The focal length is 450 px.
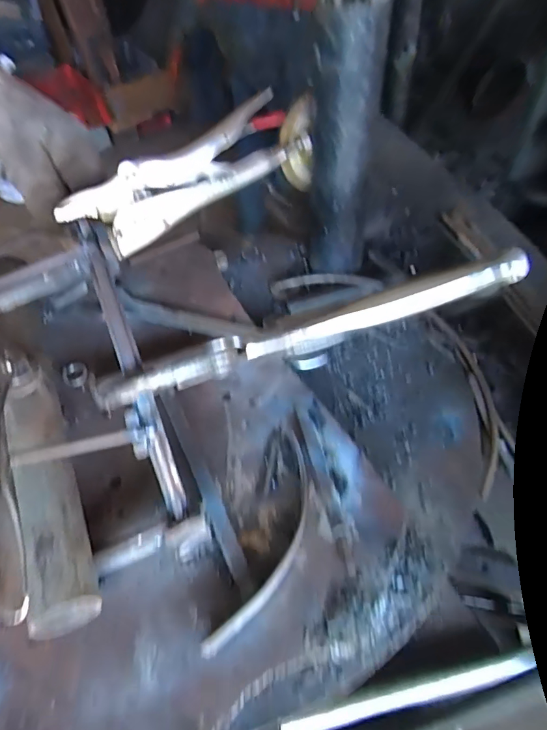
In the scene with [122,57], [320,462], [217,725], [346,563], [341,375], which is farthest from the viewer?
[122,57]

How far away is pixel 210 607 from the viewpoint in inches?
9.67

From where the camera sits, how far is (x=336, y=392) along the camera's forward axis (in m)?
0.363

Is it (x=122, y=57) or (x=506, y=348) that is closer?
(x=506, y=348)

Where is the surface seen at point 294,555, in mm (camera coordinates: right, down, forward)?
(12, 112, 264)

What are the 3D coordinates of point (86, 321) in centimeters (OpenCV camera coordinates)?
(-16.5, -3.8, 39.8)

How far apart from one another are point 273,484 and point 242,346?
0.406ft

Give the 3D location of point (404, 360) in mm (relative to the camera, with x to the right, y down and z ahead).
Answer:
(110, -4, 378)

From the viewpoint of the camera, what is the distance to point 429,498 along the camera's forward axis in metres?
0.301

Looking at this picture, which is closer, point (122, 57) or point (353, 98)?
point (353, 98)

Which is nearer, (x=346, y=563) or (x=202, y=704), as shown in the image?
(x=202, y=704)

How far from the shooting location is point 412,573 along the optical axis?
0.885 feet

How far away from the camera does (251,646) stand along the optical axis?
235mm

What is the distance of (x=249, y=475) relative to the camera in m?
0.297

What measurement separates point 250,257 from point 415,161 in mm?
183

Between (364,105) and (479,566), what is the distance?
29.57 inches

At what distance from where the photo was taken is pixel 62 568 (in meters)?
0.219

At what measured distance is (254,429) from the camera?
31.9 cm

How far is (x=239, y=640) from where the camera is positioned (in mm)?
236

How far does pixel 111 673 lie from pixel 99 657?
0.011 metres

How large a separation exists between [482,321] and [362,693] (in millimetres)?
397

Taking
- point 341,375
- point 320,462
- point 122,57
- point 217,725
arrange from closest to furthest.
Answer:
point 217,725
point 320,462
point 341,375
point 122,57

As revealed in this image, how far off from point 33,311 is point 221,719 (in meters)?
0.335
